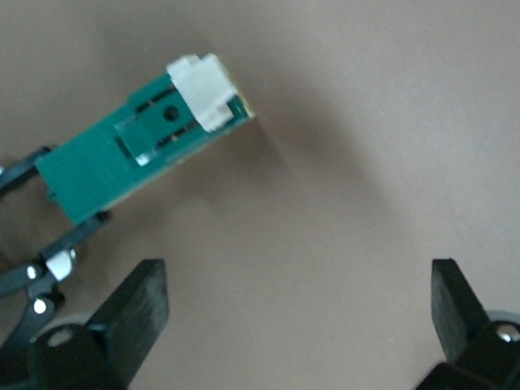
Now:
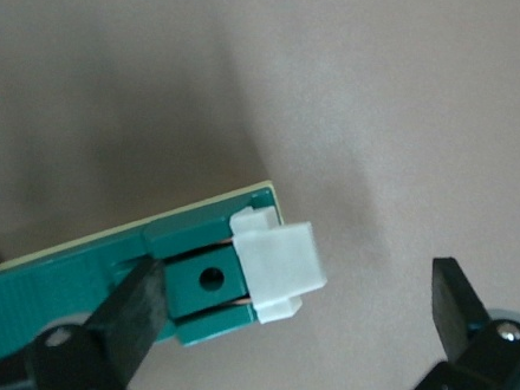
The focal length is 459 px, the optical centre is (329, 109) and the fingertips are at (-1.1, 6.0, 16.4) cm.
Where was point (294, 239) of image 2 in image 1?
[207, 68]
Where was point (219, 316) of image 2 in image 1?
[182, 136]
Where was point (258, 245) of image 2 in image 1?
[188, 80]
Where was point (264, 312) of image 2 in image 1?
[205, 123]
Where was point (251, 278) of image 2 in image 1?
[190, 103]
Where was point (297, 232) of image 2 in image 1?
[207, 63]
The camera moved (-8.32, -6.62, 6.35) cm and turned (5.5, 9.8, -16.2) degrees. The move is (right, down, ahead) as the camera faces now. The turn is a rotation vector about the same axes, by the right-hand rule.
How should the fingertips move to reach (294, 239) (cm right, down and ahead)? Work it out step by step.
Match in image 1: (207, 68)
Lens distortion: small
Corrected for the turn = (207, 68) rotated by (-5.5, -9.8, 16.2) degrees = (132, 65)
Disparity in y = 65 - 239 = -174 px
Pixels from centre = 65 - 109 = -44 px
Depth = (focal length * move down - pixels from centre * move ahead) / disparity = (459 * (-6.62) - (-44) * 6.35) / (-174) = (-3038.58 - (-279.4)) / (-174) = -2759.18 / (-174) = 15.9 cm
Right of the camera = (x - centre x) * depth / focal length = (294 - 329) * 15.9 / 459 = -1.2 cm
Down from the camera = (y - centre y) * depth / focal length = (239 - 109) * 15.9 / 459 = 4.5 cm
Offset = (right, down, depth) - fingertips = (-1.2, 4.5, 15.9) - (-1.1, 6.0, 16.4) = (-0.1, -1.5, -0.5) cm
If I closed now, would that point be between the fingertips? maybe
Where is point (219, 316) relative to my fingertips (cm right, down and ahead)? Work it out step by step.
Match in image 1: (182, 136)
Lens distortion: small
Corrected for the turn = (182, 136) rotated by (-5.5, -9.8, 16.2) degrees = (81, 126)
Disparity in y = 126 - 316 = -190 px
Pixels from centre = 126 - 109 = 17 px
Depth = (focal length * move down - pixels from centre * move ahead) / disparity = (459 * (-6.62) - 17 * 6.35) / (-190) = (-3038.58 - 107.95) / (-190) = -3146.53 / (-190) = 16.6 cm
Right of the camera = (x - centre x) * depth / focal length = (219 - 329) * 16.6 / 459 = -4.0 cm
Down from the camera = (y - centre y) * depth / focal length = (316 - 109) * 16.6 / 459 = 7.5 cm
Offset = (right, down, depth) - fingertips = (-4.0, 7.5, 16.6) - (-1.1, 6.0, 16.4) = (-2.9, 1.5, 0.2) cm
If I closed now, would that point be between the fingertips? maybe
